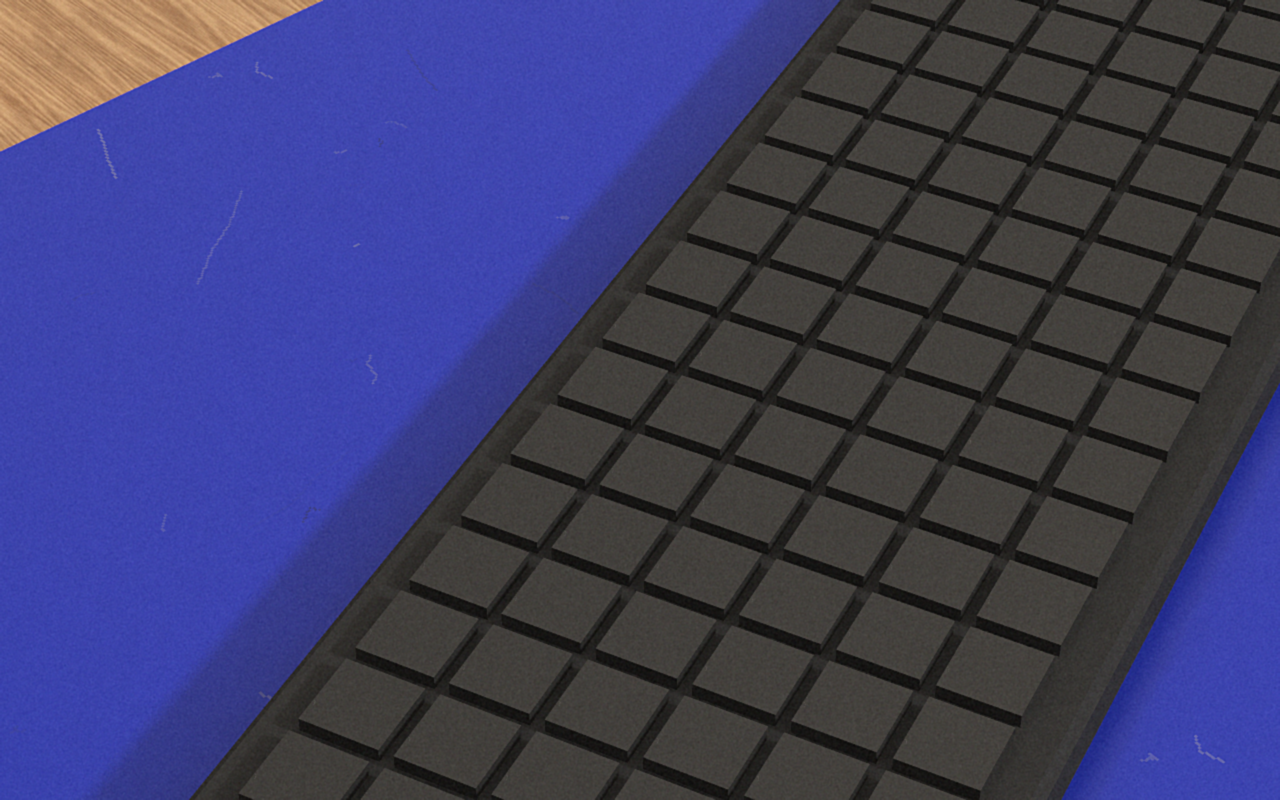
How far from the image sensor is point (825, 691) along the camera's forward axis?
51.5cm

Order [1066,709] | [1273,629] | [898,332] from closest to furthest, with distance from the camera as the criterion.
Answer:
[1066,709] → [1273,629] → [898,332]

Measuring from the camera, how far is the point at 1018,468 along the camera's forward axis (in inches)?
21.96

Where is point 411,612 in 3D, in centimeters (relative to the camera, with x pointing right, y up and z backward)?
(-4.1, -3.8, -52.9)

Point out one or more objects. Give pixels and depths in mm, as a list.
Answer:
- keyboard (847,440): 568 mm

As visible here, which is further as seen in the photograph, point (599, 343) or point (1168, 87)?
point (1168, 87)

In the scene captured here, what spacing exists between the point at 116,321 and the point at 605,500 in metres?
0.13

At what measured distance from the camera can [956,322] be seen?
0.59 meters

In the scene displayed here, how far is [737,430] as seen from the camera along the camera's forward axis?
568mm

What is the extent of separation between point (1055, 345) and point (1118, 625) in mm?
74

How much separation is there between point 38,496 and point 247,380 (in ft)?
0.17

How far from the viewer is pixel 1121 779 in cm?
52.2

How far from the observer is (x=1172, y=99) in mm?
652

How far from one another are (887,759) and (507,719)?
66 mm

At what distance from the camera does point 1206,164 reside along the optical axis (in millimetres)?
629

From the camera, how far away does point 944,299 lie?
600mm

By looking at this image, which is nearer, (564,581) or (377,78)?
(564,581)

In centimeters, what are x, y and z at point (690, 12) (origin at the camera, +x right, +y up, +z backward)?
(1.2, 9.2, -70.3)
